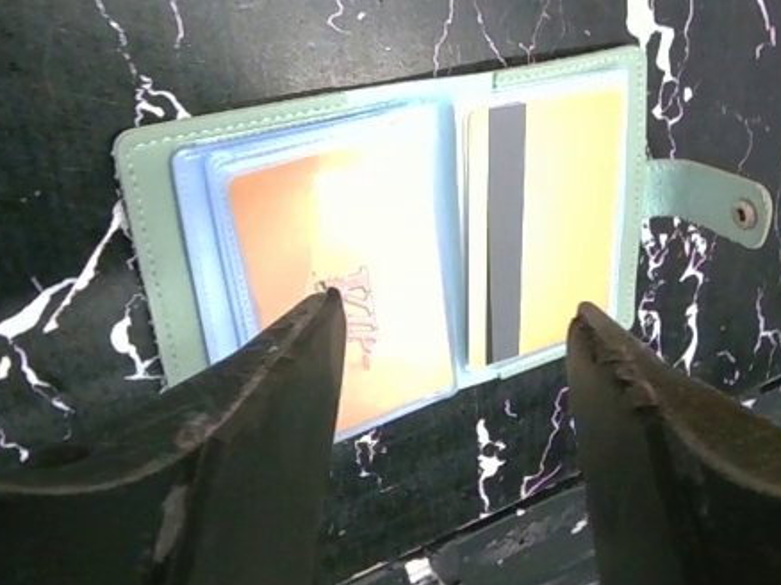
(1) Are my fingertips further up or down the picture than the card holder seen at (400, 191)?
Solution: Down
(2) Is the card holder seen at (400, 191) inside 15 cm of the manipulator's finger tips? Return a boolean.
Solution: True
